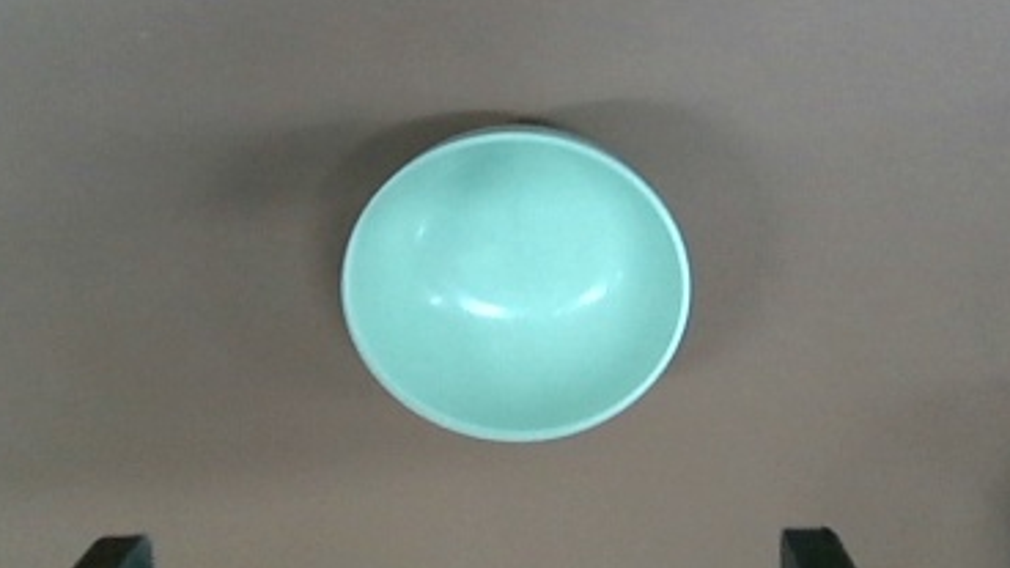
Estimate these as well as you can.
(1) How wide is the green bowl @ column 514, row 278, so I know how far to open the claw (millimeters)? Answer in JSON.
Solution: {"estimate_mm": 133}
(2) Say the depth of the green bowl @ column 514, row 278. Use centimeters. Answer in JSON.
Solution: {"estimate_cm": 46.3}
